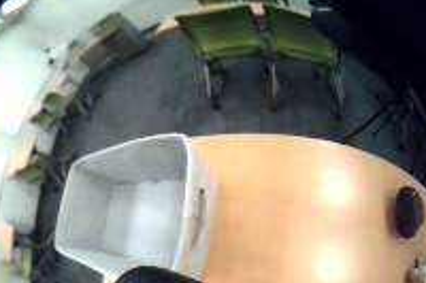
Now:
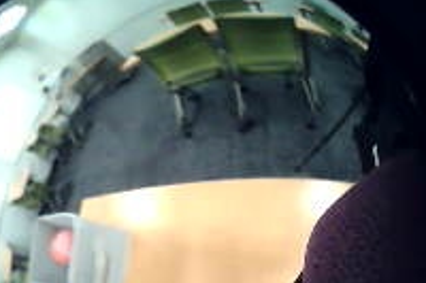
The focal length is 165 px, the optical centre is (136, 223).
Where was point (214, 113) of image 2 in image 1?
[242, 90]
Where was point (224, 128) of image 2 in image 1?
[255, 105]
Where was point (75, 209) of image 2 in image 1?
hidden
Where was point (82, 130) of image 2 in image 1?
[90, 101]
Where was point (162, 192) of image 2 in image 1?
[252, 140]
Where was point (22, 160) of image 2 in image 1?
[24, 131]
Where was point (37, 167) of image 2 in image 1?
[41, 137]
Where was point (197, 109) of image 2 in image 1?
[223, 84]
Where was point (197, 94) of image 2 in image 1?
[224, 70]
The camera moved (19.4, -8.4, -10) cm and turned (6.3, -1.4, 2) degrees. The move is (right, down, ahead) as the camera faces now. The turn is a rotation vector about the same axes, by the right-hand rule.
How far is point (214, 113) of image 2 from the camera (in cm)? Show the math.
Match in image 1: (242, 90)
Lens distortion: too large to triangulate
Estimated depth ≈ 113.8 cm
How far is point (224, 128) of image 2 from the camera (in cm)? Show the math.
Match in image 1: (255, 105)
Lens distortion: too large to triangulate
Estimated depth ≈ 105.7 cm
